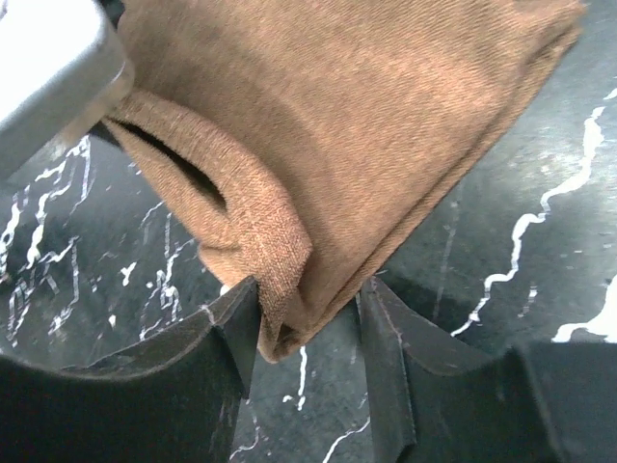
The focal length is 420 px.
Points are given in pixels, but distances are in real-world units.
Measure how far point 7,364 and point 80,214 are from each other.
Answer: 27.4 centimeters.
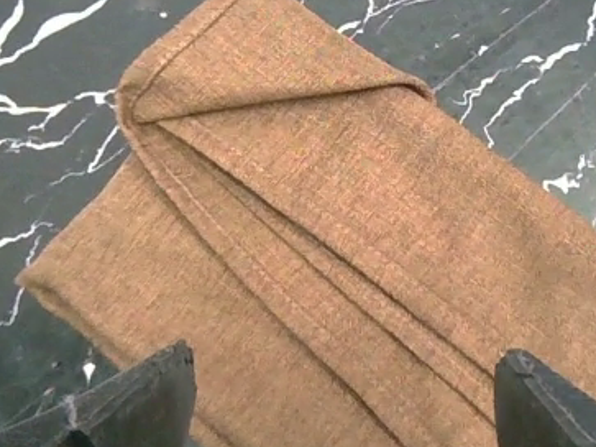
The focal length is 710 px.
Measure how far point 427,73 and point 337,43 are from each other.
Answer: 4.0 centimeters.
